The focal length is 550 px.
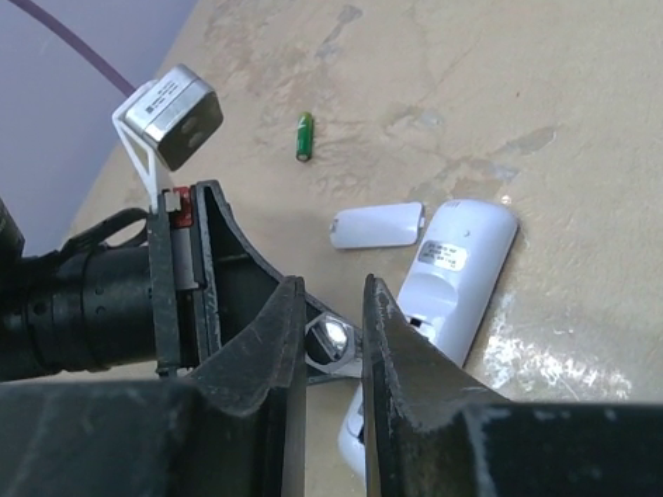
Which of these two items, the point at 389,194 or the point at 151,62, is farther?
the point at 151,62

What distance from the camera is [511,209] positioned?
0.28m

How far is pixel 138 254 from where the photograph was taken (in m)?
0.26

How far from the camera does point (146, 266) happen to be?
254 mm

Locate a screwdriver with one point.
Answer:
(332,339)

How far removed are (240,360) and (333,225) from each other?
0.849ft

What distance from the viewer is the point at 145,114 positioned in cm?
25.7

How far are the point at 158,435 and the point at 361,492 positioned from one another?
0.26 m

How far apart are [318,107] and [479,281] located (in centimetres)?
23.0

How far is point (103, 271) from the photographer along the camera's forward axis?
0.25 meters

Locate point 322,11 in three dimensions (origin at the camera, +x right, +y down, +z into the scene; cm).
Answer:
(-0.8, -21.7, 49.8)

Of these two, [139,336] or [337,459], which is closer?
[139,336]

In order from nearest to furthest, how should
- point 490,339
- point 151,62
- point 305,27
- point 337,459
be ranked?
point 490,339, point 337,459, point 305,27, point 151,62

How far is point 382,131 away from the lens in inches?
14.55

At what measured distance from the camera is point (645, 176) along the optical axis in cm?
24.0

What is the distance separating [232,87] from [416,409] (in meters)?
0.53

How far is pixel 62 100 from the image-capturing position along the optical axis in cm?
67.4

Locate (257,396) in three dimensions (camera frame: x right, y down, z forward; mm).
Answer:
(-10, 20, 74)
